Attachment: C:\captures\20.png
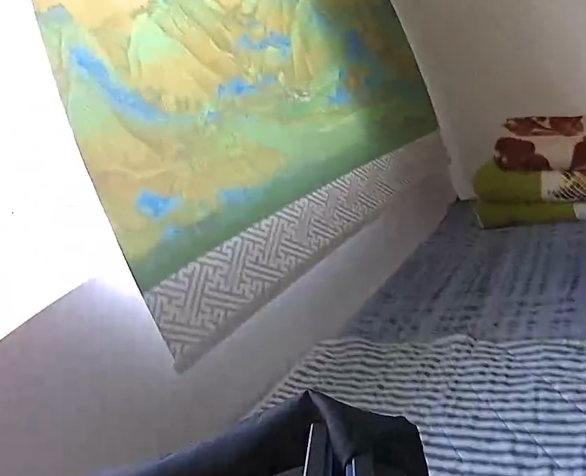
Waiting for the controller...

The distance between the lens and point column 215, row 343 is 789 millimetres.
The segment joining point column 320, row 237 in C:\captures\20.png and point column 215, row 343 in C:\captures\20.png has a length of 401 millimetres.
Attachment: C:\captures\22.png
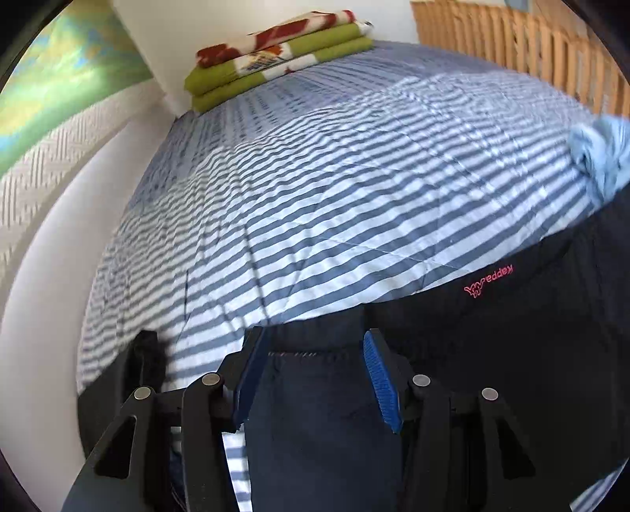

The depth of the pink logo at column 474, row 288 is 153 millimetres.
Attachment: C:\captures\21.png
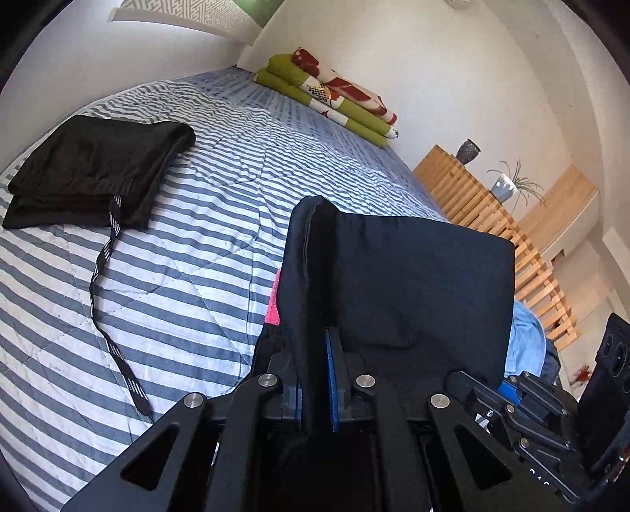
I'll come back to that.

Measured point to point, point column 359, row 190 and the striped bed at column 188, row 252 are 454 millimetres apart.
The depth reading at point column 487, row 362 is 135 millimetres.
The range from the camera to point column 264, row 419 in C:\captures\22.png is 158 millimetres.
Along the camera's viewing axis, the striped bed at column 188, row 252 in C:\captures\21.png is 225 millimetres out.
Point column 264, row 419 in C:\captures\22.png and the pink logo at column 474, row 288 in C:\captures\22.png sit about 190 millimetres from each other.
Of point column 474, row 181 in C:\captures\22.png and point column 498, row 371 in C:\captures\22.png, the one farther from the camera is point column 474, row 181 in C:\captures\22.png.
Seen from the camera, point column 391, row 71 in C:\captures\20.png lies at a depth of 1504 millimetres.
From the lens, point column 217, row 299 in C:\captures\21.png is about 212 millimetres away.
